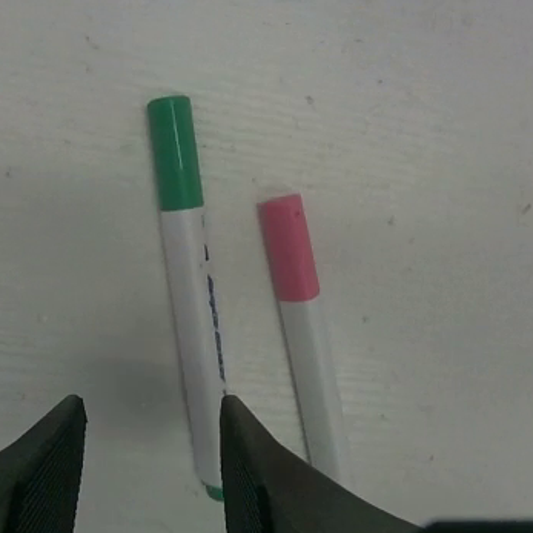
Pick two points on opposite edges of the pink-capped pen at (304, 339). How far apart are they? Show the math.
True size: about 1.3 cm
Opposite edges: (285, 344), (327, 335)
Size in pixels = sqrt((327 - 285)^2 + (344 - 335)^2) = 43 px
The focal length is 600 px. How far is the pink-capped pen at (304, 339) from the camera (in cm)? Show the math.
Depth = focal length * true size / size in pixels = 600 * 1.3 / 43 = 18.1 cm
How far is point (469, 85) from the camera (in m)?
0.176
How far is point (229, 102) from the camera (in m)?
0.171
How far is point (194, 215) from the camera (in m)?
0.170
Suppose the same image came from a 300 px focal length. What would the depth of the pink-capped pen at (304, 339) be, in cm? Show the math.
Depth = focal length * true size / size in pixels = 300 * 1.3 / 43 = 9.1 cm
